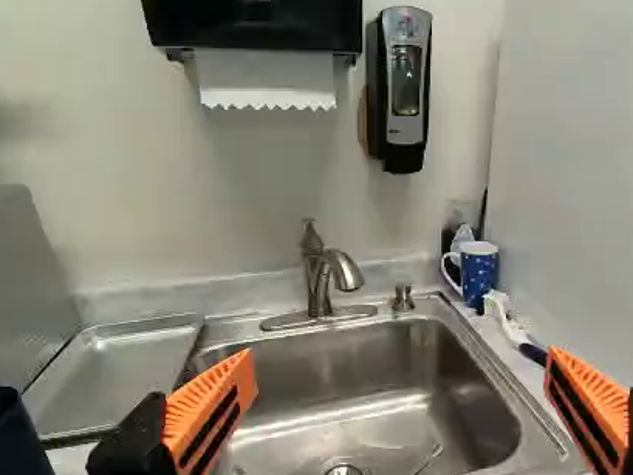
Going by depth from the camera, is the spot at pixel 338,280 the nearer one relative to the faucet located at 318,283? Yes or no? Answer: yes
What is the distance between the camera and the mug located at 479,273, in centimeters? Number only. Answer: 77.1
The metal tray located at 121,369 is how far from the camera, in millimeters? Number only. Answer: 750
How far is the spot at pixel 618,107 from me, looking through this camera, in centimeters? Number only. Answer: 44.7
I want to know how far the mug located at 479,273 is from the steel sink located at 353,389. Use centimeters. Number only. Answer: 38.9
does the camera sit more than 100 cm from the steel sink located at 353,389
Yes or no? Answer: no
